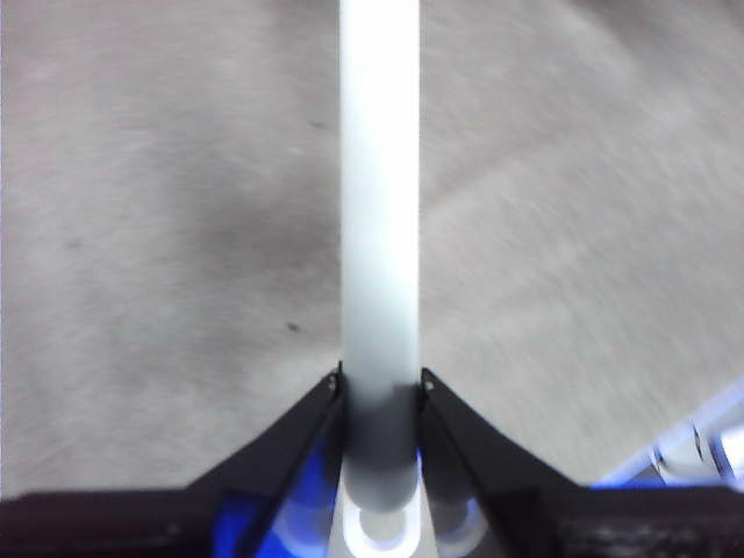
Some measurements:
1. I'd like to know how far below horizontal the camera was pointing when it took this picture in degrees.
74
